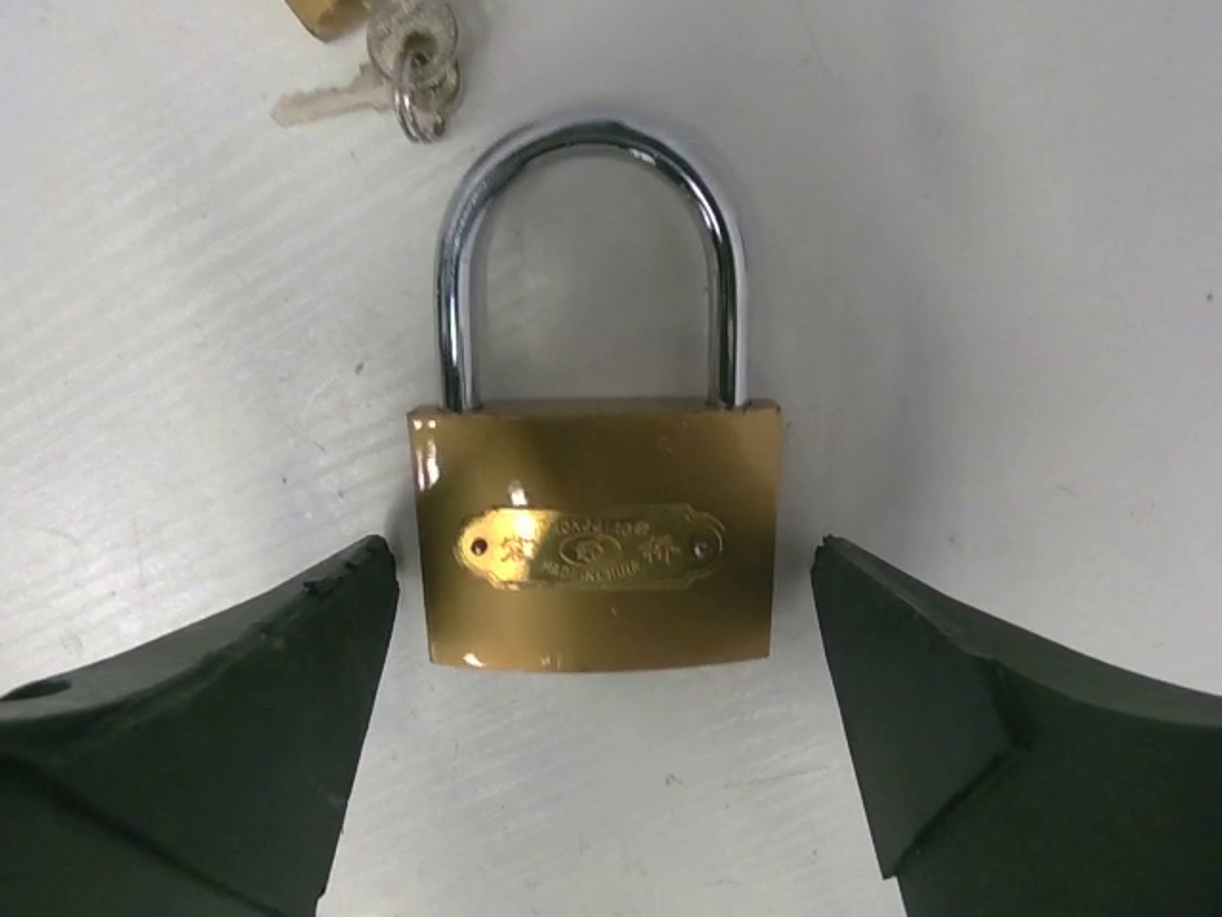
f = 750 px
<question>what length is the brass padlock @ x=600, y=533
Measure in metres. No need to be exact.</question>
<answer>0.10 metres.</answer>
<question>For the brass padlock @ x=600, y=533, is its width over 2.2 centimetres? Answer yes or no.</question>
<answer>Yes.</answer>
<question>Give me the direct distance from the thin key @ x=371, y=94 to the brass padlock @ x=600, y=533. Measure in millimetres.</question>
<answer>86 millimetres.</answer>
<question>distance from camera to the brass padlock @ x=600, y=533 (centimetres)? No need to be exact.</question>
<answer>13 centimetres.</answer>
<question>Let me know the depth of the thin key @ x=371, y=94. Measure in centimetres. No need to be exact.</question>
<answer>13 centimetres.</answer>
